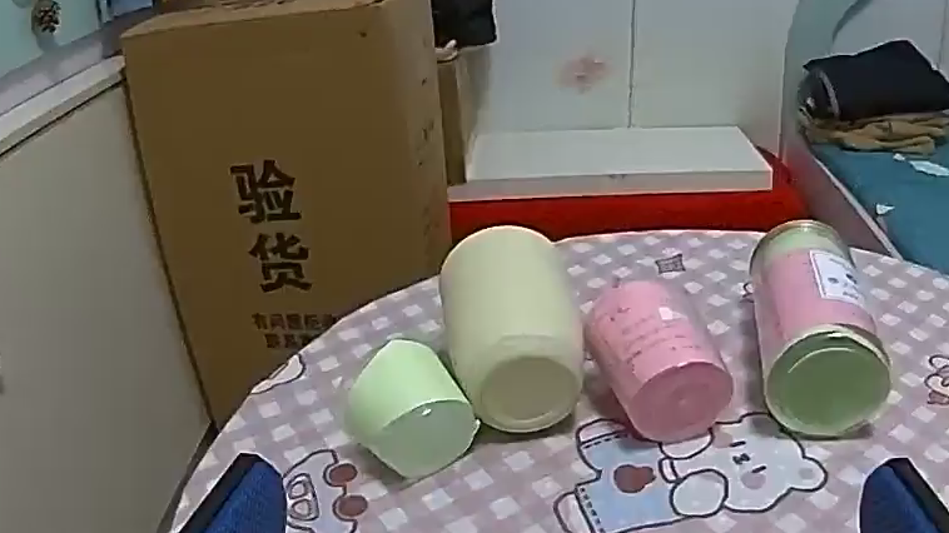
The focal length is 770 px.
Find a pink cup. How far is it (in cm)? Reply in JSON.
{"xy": [659, 358], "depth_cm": 37.8}
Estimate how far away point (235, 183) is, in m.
1.10
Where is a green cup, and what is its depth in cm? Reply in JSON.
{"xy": [408, 409], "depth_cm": 35.4}
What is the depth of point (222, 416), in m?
1.32
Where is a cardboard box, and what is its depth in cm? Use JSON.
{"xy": [283, 110], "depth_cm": 104.8}
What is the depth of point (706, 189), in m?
1.54
